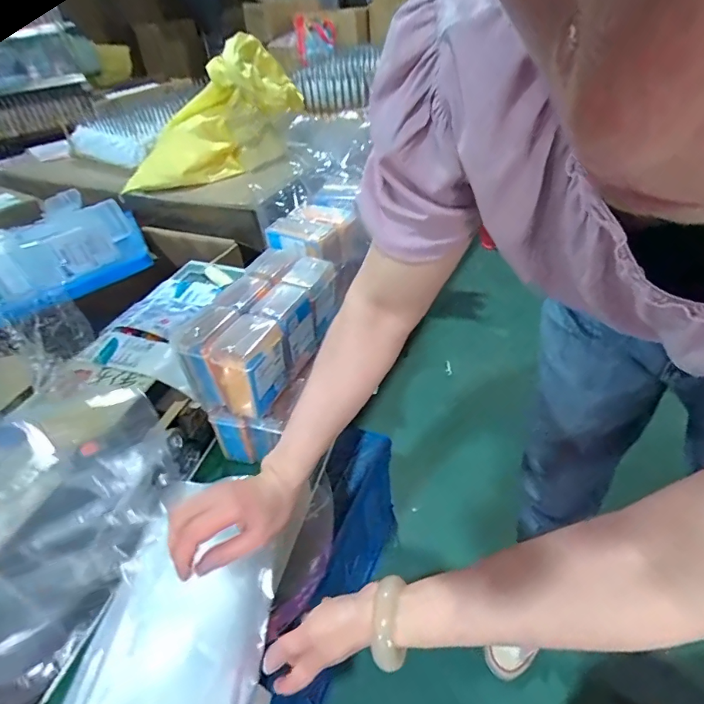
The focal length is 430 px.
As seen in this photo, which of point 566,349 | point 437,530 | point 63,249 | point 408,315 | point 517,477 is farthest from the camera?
point 517,477

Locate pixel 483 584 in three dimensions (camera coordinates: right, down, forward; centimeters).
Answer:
(10.1, 17.8, 33.4)

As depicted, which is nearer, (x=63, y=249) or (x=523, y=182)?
(x=523, y=182)

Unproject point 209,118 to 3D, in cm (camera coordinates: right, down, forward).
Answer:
(-37.3, -60.9, 113.4)

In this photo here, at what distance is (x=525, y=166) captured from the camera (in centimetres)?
27.0

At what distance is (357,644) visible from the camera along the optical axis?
37.5 centimetres

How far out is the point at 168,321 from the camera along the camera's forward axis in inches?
25.30

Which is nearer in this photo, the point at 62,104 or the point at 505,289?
the point at 505,289

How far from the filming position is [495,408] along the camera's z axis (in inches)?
56.62

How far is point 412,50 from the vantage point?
0.865ft

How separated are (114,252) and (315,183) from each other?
39.3 centimetres

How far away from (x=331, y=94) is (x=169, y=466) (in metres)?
1.57

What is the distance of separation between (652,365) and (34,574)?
28.37 inches

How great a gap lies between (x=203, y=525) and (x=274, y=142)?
1258 millimetres

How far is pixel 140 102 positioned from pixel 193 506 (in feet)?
4.55

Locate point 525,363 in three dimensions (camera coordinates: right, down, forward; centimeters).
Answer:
(60.8, 4.0, 152.0)

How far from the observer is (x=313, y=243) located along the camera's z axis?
0.65m

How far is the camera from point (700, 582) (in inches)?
9.52

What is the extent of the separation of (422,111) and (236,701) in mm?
526

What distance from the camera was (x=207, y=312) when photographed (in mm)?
528

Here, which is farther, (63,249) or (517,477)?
(517,477)

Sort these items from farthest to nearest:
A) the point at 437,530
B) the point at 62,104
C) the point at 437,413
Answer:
the point at 62,104 → the point at 437,413 → the point at 437,530

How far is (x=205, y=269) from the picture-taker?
2.511ft
